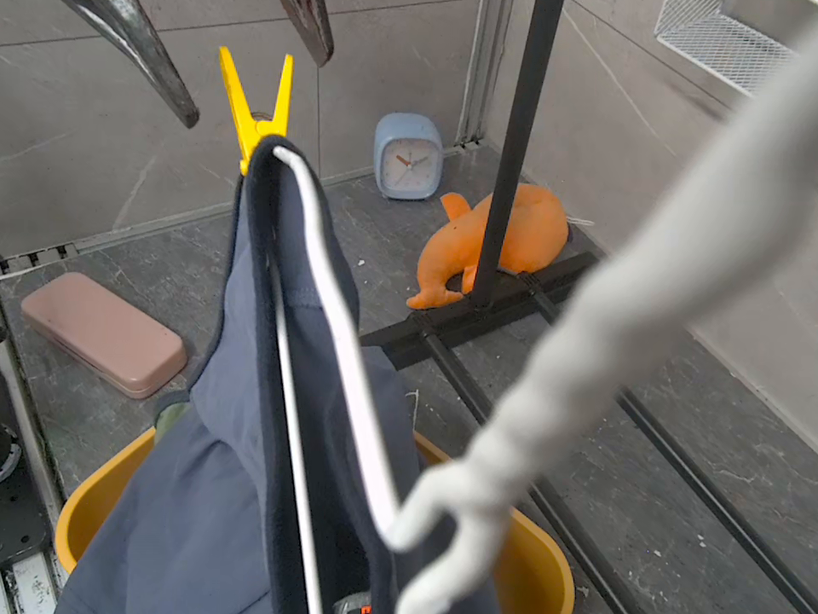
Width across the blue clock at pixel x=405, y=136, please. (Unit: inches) 3.6 inches
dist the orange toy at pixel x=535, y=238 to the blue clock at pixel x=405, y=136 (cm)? 21.8 centimeters
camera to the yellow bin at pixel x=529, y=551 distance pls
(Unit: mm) 478 millimeters
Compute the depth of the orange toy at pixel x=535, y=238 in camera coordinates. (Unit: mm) 702 millimeters
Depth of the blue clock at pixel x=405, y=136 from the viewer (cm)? 74.9 centimeters
